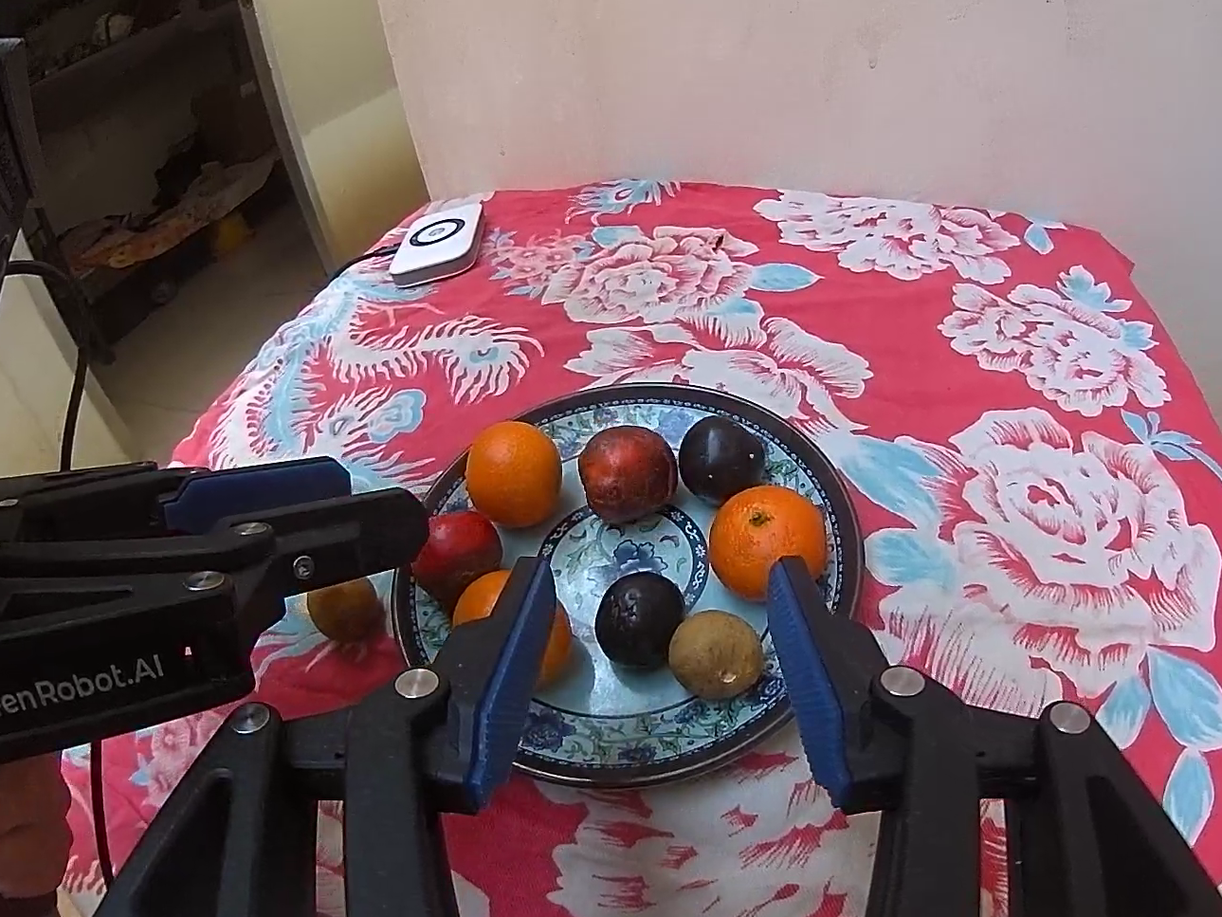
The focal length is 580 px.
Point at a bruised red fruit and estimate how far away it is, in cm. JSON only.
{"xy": [628, 470], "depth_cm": 17.9}
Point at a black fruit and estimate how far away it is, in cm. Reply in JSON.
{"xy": [639, 615], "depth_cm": 14.8}
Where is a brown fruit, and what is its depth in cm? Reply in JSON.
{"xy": [343, 612], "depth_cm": 16.2}
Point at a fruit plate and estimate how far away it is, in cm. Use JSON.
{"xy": [607, 723], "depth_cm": 14.4}
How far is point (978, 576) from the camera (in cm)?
16.4
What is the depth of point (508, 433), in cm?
18.7
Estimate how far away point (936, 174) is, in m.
0.35
